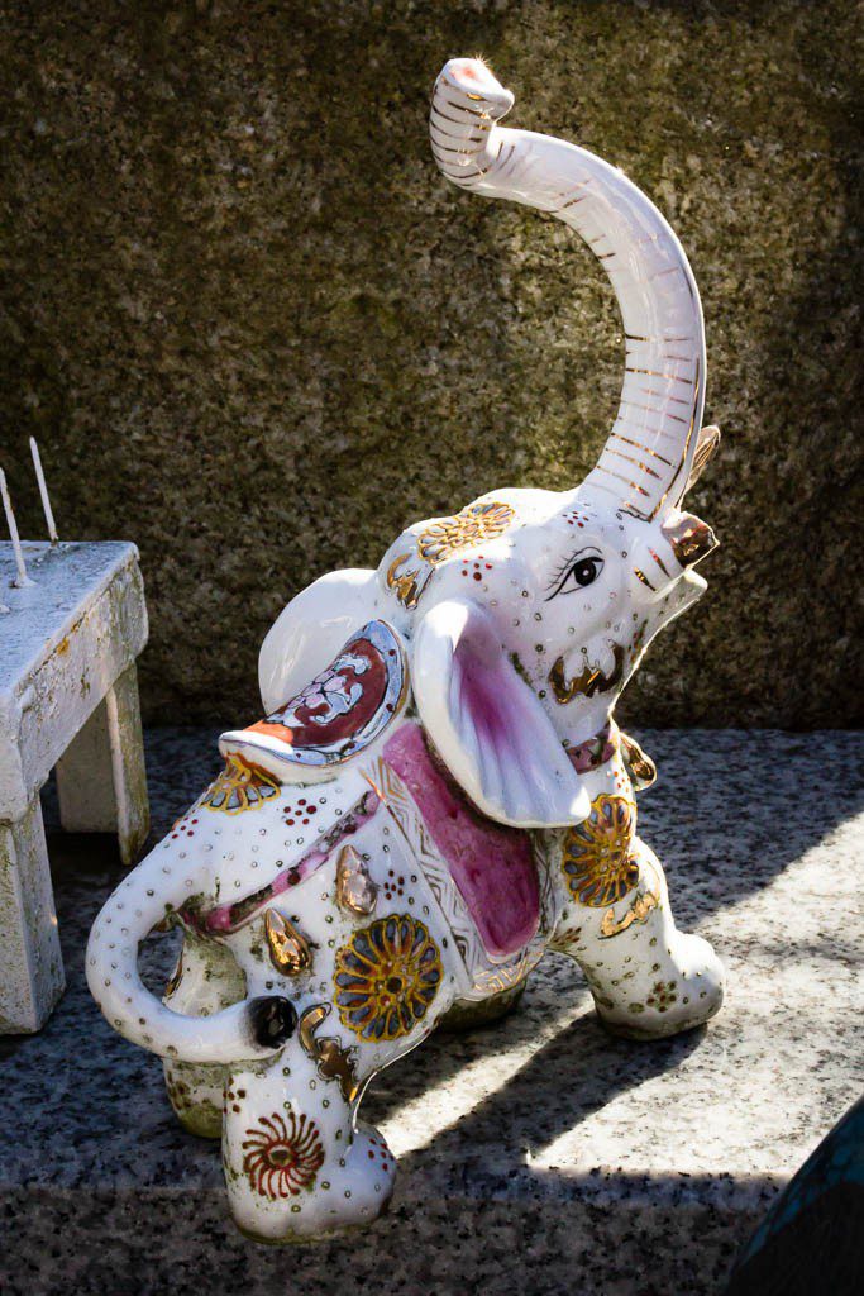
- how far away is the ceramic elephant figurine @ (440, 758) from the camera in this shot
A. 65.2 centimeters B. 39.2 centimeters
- A.
